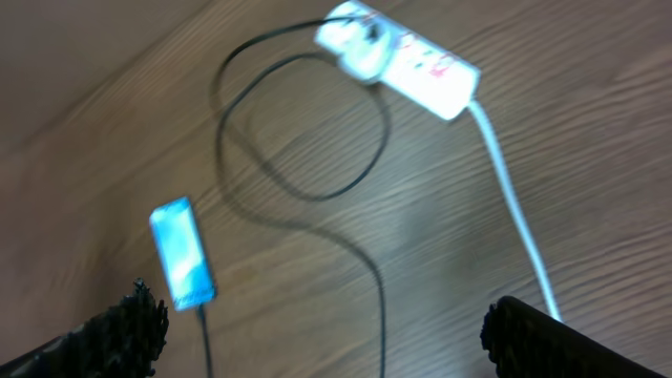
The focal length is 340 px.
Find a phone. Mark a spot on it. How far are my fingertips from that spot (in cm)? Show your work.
Where the fingertips would meet: at (332, 312), depth ≈ 9.5 cm
Phone: at (171, 218), depth ≈ 51.9 cm
Forward = object depth - fingertip depth = 51.9 - 9.5 = 42.4 cm
Right of the fingertips ≈ -24.6 cm
Down from the fingertips ≈ 1.3 cm
Distance = √(forward² + right² + down²) = √(42.4² + (-24.6)² + 1.3²) = 49.0 cm
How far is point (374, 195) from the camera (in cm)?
44.1
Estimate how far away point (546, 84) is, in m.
0.386
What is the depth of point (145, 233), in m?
0.543
